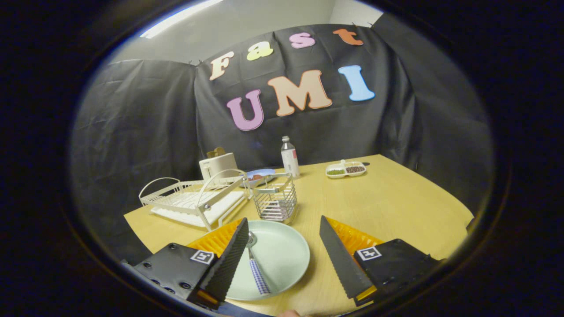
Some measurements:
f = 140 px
How far away from the viewer does the tabletop at x=387, y=198 sit? Roughly is fine. -> 28 cm
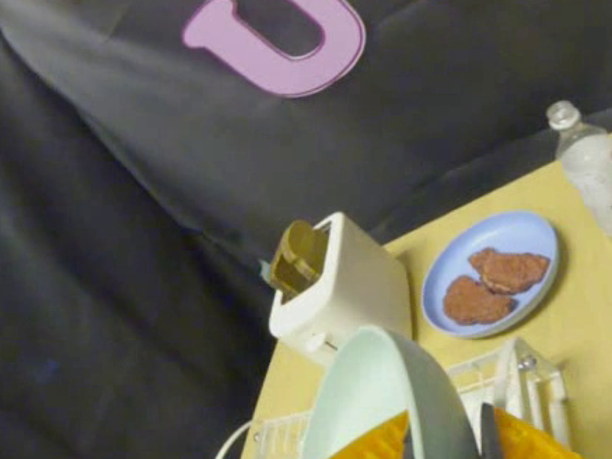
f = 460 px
How far away from the viewer does pixel x=408, y=287 sit? Roughly is fine. -> 63 cm
